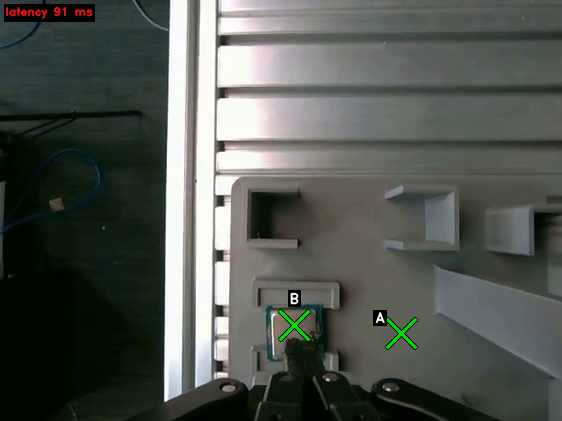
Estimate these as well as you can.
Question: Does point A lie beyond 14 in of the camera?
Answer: No.

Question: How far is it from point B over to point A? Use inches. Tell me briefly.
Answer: Looks like 3.0 in.

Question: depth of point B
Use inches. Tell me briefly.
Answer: The depth is 9.0 in.

